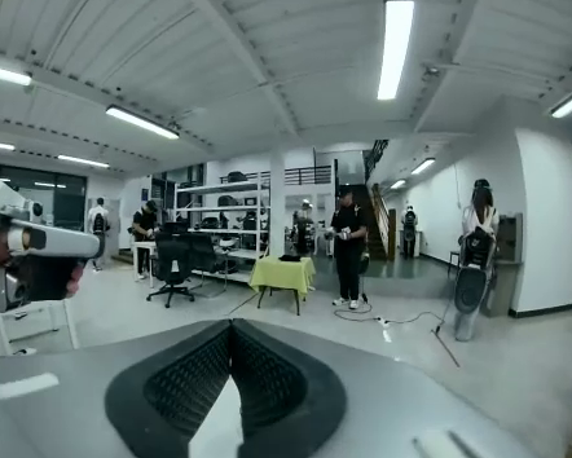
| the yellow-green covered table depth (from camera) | 246 centimetres |
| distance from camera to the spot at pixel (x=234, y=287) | 332 centimetres |
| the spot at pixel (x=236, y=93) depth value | 232 centimetres |
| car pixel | no car in this image |
